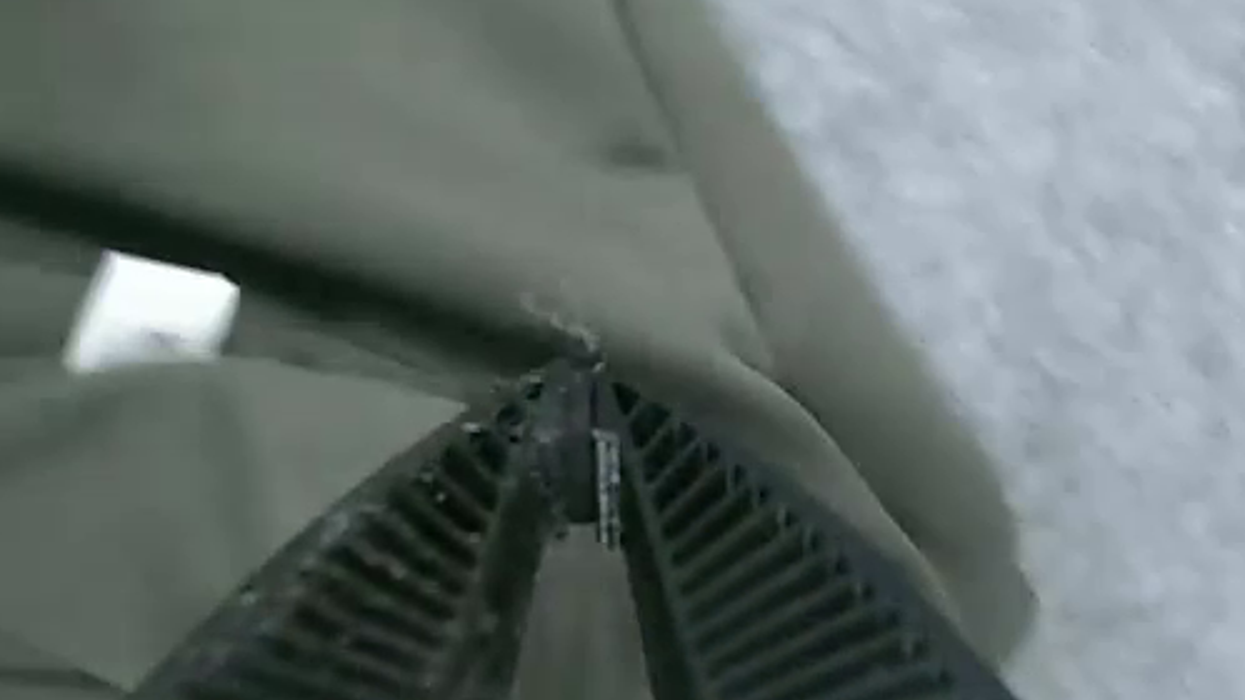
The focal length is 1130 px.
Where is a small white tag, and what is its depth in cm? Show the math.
Location: (151, 313)
Opposite edges: (144, 361), (165, 263)
Apparent size = sqrt((165 - 144)^2 + (361 - 263)^2) = 100 px
Actual size ≈ 1.4 cm
Depth = focal length * actual size / apparent size = 1130 * 1.4 / 100 = 15.8 cm
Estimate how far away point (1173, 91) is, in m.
0.20
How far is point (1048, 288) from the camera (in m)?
0.20
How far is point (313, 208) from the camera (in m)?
0.15
